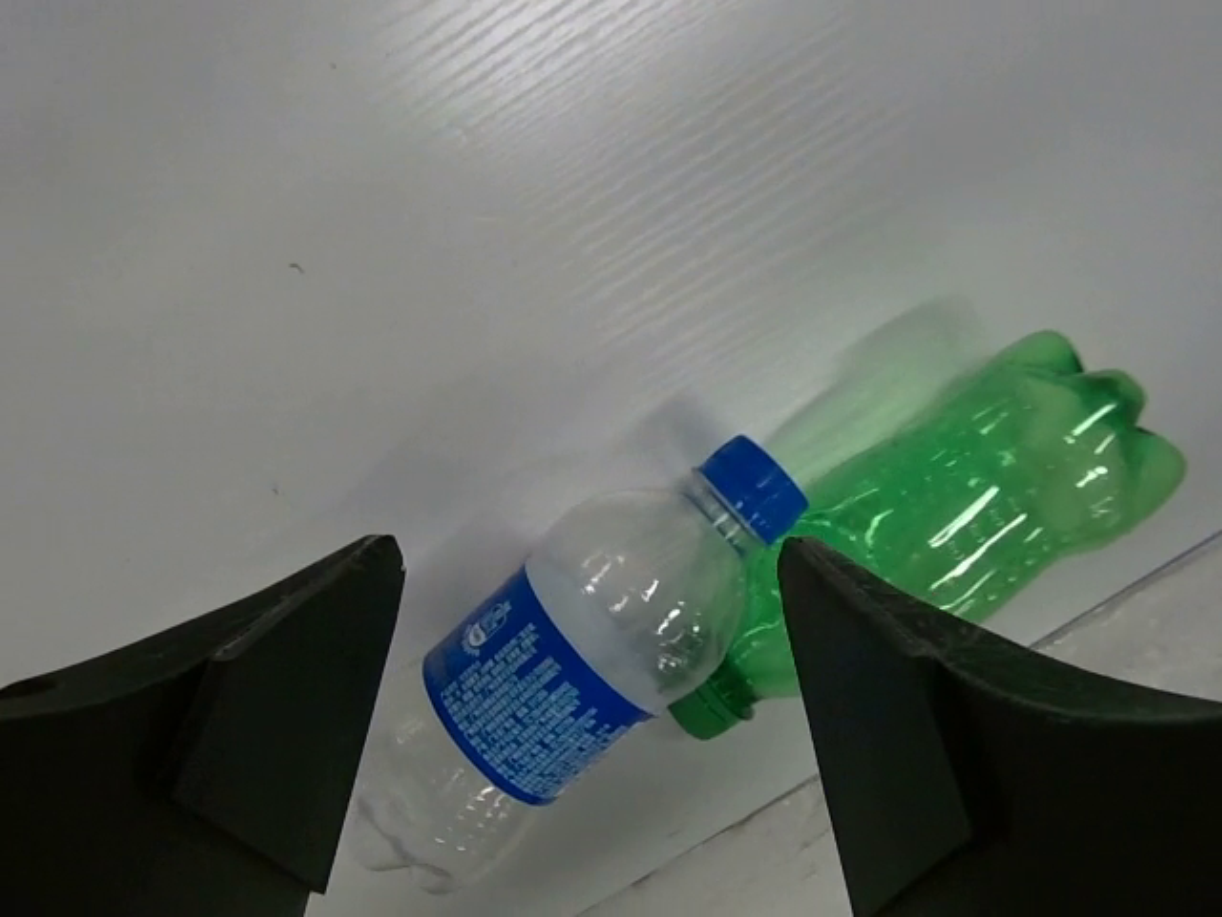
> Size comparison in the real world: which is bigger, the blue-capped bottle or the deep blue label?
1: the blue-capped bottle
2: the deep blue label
1
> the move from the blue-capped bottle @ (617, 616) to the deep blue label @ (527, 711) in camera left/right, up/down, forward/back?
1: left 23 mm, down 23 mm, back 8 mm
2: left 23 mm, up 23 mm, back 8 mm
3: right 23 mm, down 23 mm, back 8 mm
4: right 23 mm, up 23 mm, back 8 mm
1
